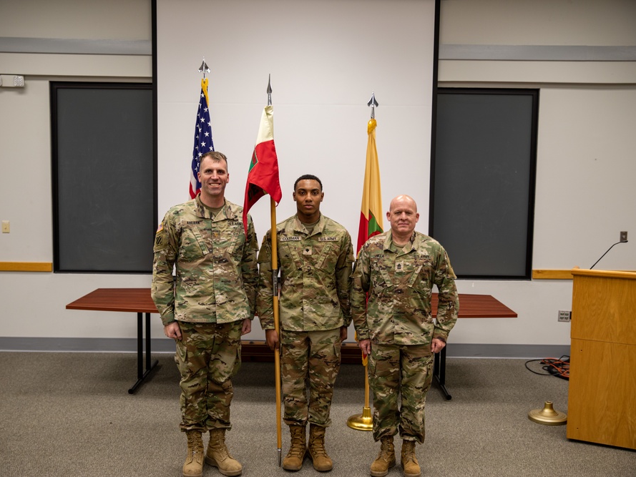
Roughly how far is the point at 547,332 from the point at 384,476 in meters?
2.75

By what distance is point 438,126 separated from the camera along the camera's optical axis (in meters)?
4.74

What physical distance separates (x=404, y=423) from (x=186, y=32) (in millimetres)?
3488

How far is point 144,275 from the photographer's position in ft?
15.6

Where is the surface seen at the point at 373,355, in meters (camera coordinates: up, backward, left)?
(-0.60, -2.70, -0.29)

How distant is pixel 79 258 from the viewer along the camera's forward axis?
4.80 meters

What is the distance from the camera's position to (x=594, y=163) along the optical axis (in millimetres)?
4696

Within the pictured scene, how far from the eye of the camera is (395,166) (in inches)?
175

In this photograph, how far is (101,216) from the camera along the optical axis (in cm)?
478

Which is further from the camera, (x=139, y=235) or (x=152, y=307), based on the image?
(x=139, y=235)

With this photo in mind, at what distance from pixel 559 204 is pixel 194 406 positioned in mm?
3650

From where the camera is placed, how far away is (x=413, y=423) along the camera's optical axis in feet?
8.77

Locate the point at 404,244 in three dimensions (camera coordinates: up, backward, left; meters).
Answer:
(-0.03, -2.67, -0.44)

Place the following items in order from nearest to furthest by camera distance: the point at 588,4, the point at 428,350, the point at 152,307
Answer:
the point at 428,350, the point at 152,307, the point at 588,4

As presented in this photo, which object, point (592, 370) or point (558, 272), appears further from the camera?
point (558, 272)

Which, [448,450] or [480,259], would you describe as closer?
[448,450]

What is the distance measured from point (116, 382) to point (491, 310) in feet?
9.52

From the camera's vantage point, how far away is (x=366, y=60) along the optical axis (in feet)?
14.4

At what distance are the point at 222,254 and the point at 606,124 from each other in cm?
381

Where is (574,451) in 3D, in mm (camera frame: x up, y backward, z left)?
(-1230, -3045, -1481)

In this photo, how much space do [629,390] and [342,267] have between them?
178 cm

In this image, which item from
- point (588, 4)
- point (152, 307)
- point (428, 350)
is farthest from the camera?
point (588, 4)

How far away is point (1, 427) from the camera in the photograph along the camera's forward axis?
319cm
